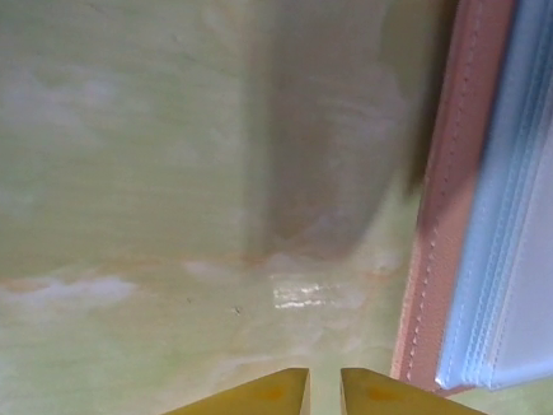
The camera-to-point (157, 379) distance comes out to ten centimetres.
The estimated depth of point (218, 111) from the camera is eight centimetres.
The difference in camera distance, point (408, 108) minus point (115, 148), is two centimetres.
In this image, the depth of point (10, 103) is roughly seven centimetres.
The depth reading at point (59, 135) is eight centimetres.
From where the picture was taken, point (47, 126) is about eight centimetres away.
